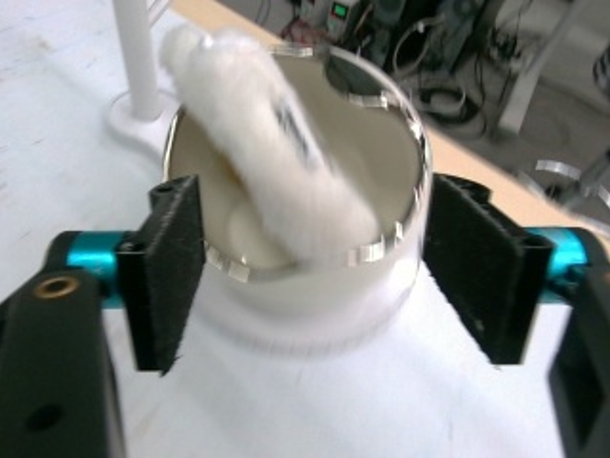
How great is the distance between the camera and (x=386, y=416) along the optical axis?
222mm

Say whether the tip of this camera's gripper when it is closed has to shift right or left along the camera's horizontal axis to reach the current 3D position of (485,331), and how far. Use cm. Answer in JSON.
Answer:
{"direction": "right", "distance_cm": 3.5}

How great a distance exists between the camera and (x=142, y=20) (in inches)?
9.64

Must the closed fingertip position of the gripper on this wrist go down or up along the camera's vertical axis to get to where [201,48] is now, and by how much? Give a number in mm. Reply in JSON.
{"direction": "up", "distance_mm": 71}

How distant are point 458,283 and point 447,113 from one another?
1.51 metres

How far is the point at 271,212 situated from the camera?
0.467 ft

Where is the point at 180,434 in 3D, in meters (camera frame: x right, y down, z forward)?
(-0.061, 0.100, 0.199)

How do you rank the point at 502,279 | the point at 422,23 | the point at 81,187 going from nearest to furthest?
the point at 502,279 → the point at 81,187 → the point at 422,23

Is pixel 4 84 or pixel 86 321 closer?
pixel 86 321

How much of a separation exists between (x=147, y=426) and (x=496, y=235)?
0.19 metres

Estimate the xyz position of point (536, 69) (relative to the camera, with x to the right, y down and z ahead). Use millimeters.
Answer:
(845, -583, 1555)

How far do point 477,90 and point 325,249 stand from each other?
5.504ft

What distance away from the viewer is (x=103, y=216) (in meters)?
0.26

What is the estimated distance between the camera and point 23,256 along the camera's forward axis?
237mm

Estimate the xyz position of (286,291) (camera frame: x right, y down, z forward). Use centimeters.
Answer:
(-0.8, 2.8, 18.6)

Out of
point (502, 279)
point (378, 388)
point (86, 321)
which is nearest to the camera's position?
point (86, 321)

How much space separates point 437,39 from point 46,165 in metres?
1.53

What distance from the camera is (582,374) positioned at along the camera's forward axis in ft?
0.24

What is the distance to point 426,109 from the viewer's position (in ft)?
4.86

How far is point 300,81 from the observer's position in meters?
0.21

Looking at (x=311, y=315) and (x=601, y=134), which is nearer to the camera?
(x=311, y=315)

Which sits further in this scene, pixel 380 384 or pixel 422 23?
pixel 422 23

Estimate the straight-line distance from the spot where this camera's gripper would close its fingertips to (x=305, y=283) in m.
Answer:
0.07

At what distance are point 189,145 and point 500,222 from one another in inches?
6.48

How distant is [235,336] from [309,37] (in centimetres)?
162.5

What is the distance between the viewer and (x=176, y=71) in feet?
0.52

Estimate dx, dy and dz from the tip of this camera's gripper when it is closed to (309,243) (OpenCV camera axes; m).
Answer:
(-0.001, -0.001, 0.037)
